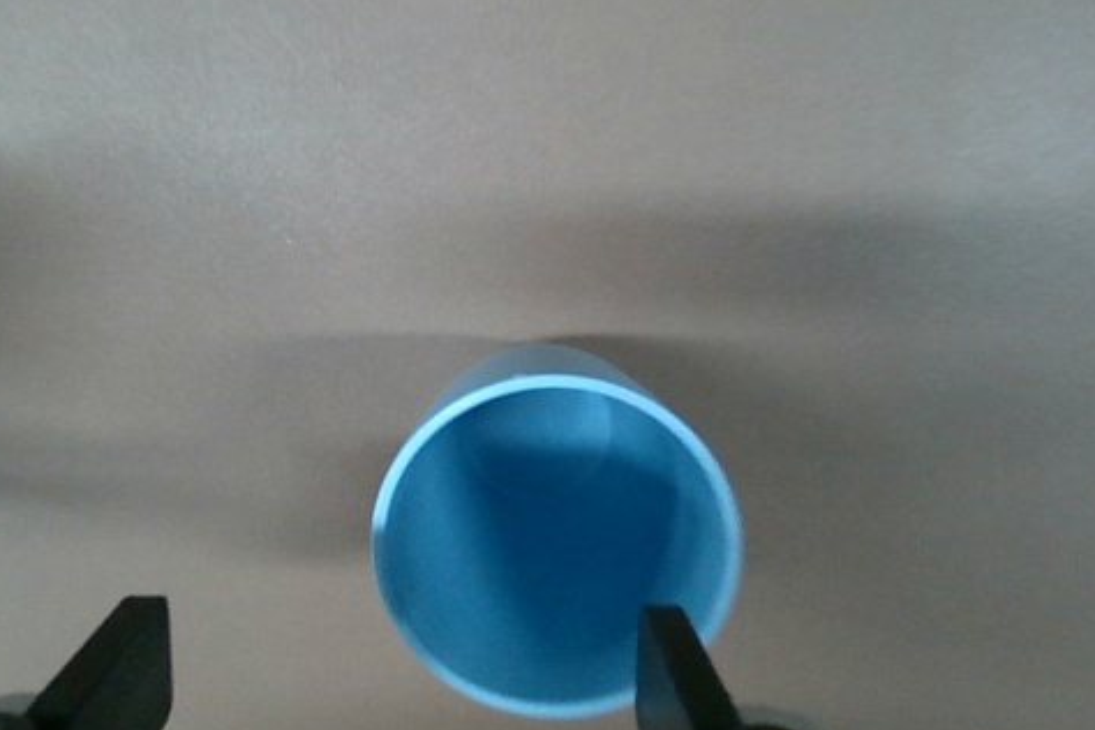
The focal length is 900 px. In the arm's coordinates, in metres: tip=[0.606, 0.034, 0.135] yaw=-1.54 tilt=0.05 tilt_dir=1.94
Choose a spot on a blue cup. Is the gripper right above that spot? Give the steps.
Blue cup: pixel (553, 504)
Spot straight below the gripper: (428, 556)
Offset right in the image: about 0.035 m
Offset up in the image: about -0.011 m (measured in the arm's xy plane; from this camera angle, the point appears above the landing spot)
Image right, in the arm's axes = (cos(yaw), sin(yaw)) = (cos(-1.54), sin(-1.54)) = (0.031, -1.000)
Image up, in the arm's axes = (-sin(yaw), cos(yaw)) = (1.000, 0.031)
Move = offset right * image right + offset up * image up = 0.035 * (0.031, -1.000) + (-0.011) * (1.000, 0.031) = (-0.010, -0.035) m
Goal = tip + move = (0.606, 0.034) + (-0.010, -0.035) = (0.596, -0.001) m
Length of the move = sqrt((-0.010)^2 + (-0.035)^2) = 0.036 m
Lined up (within 0.02 m)? 0.036 >= 0.02, so no
